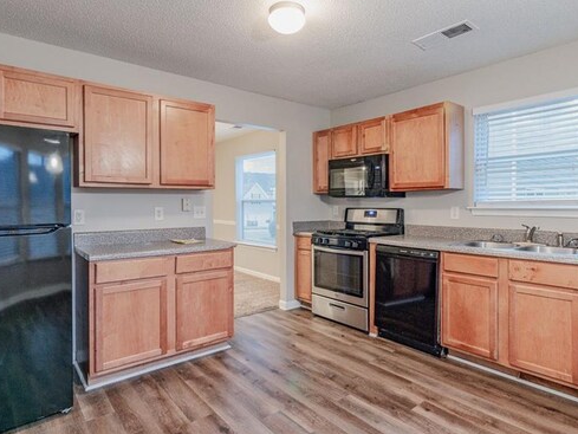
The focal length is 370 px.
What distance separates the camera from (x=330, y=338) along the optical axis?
3.50m

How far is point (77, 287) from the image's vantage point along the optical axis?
293 centimetres

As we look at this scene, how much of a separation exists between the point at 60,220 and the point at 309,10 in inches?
78.9

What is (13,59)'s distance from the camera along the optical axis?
2.72 meters

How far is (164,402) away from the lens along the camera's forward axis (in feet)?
7.93

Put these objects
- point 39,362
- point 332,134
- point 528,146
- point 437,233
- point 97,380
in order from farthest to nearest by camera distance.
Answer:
point 332,134 → point 437,233 → point 528,146 → point 97,380 → point 39,362

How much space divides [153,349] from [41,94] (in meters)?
1.97

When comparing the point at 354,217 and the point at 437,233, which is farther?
the point at 354,217

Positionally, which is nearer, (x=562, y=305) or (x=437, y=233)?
(x=562, y=305)

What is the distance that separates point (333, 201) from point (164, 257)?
8.52 feet

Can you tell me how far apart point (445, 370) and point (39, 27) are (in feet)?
12.7

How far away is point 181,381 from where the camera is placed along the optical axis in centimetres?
270

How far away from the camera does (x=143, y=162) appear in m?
3.00

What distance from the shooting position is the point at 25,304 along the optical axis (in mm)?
2097

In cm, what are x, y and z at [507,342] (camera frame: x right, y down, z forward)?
(157, 90, 265)

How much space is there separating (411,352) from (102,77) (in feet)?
11.5

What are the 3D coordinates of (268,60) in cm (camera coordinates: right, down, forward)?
(-17, -134, 317)

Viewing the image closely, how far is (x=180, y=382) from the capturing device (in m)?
2.68

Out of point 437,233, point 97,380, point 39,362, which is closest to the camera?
point 39,362

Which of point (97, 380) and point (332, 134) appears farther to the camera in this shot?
point (332, 134)

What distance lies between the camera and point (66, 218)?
2.23 metres

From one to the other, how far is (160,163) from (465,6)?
8.11ft

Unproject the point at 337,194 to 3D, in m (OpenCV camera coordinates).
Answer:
(0.57, -0.27, 4.36)
